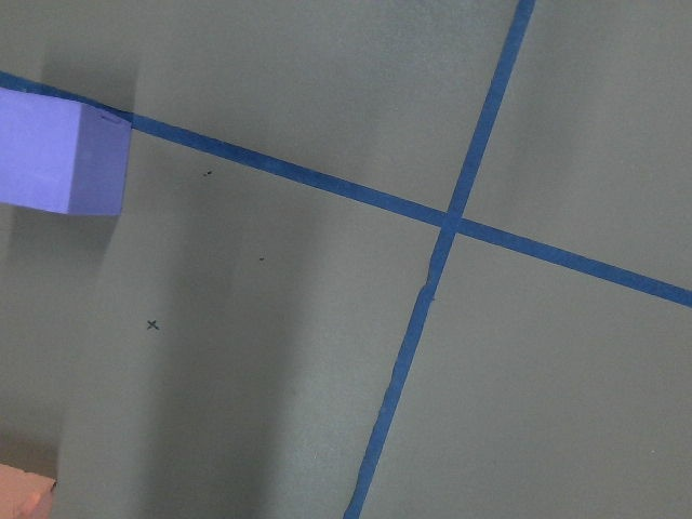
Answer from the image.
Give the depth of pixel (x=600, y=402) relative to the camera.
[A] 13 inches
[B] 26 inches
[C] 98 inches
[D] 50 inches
A

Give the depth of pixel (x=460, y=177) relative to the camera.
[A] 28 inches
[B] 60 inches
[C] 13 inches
C

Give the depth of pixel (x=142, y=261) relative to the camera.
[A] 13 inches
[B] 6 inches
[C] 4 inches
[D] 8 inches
A

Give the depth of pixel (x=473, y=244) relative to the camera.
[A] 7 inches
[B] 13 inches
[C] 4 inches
B

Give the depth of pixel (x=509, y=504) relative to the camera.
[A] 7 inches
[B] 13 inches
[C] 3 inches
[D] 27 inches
B

